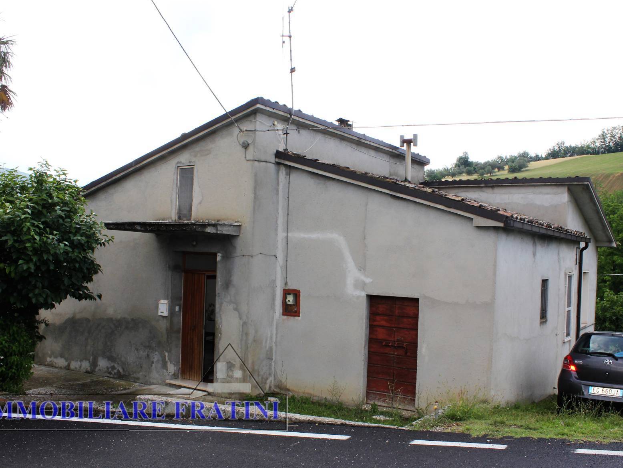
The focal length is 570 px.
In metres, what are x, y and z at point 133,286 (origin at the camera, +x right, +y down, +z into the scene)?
(-3.60, 1.05, 11.68)

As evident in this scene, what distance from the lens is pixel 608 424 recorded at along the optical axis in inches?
281

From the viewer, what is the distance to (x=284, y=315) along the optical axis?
33.8ft

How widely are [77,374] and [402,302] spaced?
7.02 meters

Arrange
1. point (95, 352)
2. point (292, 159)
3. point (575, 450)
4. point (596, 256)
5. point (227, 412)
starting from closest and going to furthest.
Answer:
point (575, 450)
point (227, 412)
point (292, 159)
point (95, 352)
point (596, 256)

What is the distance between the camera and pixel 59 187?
9.52 m

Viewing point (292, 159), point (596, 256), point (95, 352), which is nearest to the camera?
point (292, 159)

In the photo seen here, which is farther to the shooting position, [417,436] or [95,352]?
[95,352]

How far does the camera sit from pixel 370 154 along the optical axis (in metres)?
13.2

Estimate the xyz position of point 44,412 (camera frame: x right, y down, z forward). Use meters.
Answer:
(-3.91, 2.60, 8.51)

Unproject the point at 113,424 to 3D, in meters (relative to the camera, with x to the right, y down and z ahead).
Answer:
(-2.63, 2.53, 7.67)

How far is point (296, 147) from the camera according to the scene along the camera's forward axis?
428 inches

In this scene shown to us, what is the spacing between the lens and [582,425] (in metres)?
7.09

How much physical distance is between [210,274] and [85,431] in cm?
398

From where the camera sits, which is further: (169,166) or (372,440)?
(169,166)

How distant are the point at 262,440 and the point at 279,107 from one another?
19.7 ft

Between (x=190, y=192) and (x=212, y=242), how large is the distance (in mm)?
1217

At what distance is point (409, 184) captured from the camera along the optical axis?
11038 mm

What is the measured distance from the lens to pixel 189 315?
1099cm

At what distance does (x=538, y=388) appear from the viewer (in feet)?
35.3

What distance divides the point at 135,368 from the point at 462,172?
226 ft

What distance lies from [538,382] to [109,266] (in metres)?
8.97
